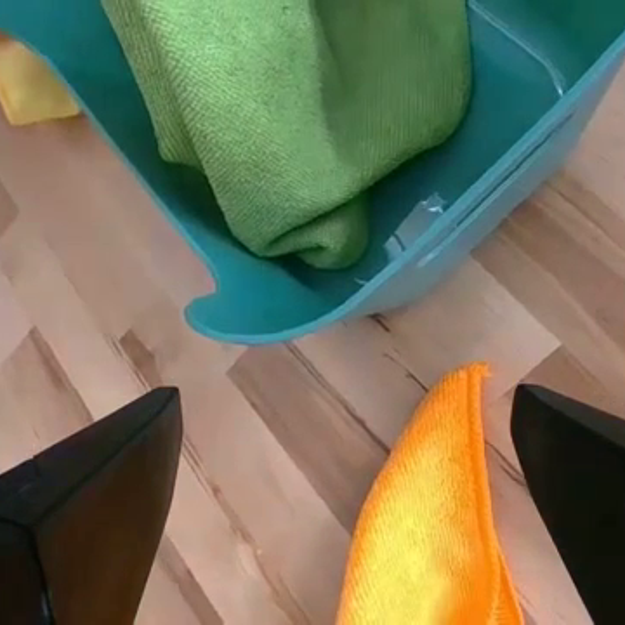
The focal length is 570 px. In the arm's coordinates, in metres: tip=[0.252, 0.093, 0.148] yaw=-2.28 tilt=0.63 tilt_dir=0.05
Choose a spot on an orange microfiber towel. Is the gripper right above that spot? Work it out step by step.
Orange microfiber towel: pixel (426, 578)
Going straight down, the gripper lands at: (481, 384)
Gap right in the image ≈ -0.026 m
Gap up in the image ≈ -0.086 m
Image right, in the arm's axes = (cos(yaw), sin(yaw)) = (cos(-2.28), sin(-2.28)) = (-0.651, -0.759)
Image up, in the arm's axes = (-sin(yaw), cos(yaw)) = (0.759, -0.651)
Move = gap right * image right + gap up * image up = -0.026 * (-0.651, -0.759) + (-0.086) * (0.759, -0.651) = (-0.048, 0.076) m
Target = tip + move = (0.252, 0.093) + (-0.048, 0.076) = (0.204, 0.169) m
Length of the move = sqrt((-0.048)^2 + 0.076^2) = 0.090 m
Lined up (within 0.02 m)? 0.090 >= 0.02, so no
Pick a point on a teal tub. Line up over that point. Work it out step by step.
Teal tub: pixel (551, 44)
Going straight down, the gripper lands at: (481, 384)
Gap right in the image ≈ 0.032 m
Gap up in the image ≈ 0.146 m
Image right, in the arm's axes = (cos(yaw), sin(yaw)) = (cos(-2.28), sin(-2.28)) = (-0.651, -0.759)
Image up, in the arm's axes = (-sin(yaw), cos(yaw)) = (0.759, -0.651)
Move = gap right * image right + gap up * image up = 0.032 * (-0.651, -0.759) + 0.146 * (0.759, -0.651) = (0.090, -0.119) m
Target = tip + move = (0.252, 0.093) + (0.090, -0.119) = (0.342, -0.026) m
Length of the move = sqrt(0.090^2 + (-0.119)^2) = 0.149 m
Lined up to begin with (within 0.02 m)? 0.149 >= 0.02, so no
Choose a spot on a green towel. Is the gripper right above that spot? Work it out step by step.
Green towel: pixel (302, 89)
Going straight down, the gripper lands at: (481, 384)
Gap right in the image ≈ -0.053 m
Gap up in the image ≈ 0.114 m
Image right, in the arm's axes = (cos(yaw), sin(yaw)) = (cos(-2.28), sin(-2.28)) = (-0.651, -0.759)
Image up, in the arm's axes = (-sin(yaw), cos(yaw)) = (0.759, -0.651)
Move = gap right * image right + gap up * image up = -0.053 * (-0.651, -0.759) + 0.114 * (0.759, -0.651) = (0.121, -0.034) m
Target = tip + move = (0.252, 0.093) + (0.121, -0.034) = (0.373, 0.059) m
Length of the move = sqrt(0.121^2 + (-0.034)^2) = 0.126 m
Lined up (within 0.02 m)? 0.126 >= 0.02, so no
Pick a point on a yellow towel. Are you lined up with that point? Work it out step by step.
Yellow towel: pixel (9, 72)
Going straight down, the gripper lands at: (481, 384)
Gap right in the image ≈ -0.249 m
Gap up in the image ≈ 0.176 m
Image right, in the arm's axes = (cos(yaw), sin(yaw)) = (cos(-2.28), sin(-2.28)) = (-0.651, -0.759)
Image up, in the arm's axes = (-sin(yaw), cos(yaw)) = (0.759, -0.651)
Move = gap right * image right + gap up * image up = -0.249 * (-0.651, -0.759) + 0.176 * (0.759, -0.651) = (0.296, 0.074) m
Target = tip + move = (0.252, 0.093) + (0.296, 0.074) = (0.548, 0.167) m
Length of the move = sqrt(0.296^2 + 0.074^2) = 0.305 m
Lined up (within 0.02 m)? 0.305 >= 0.02, so no
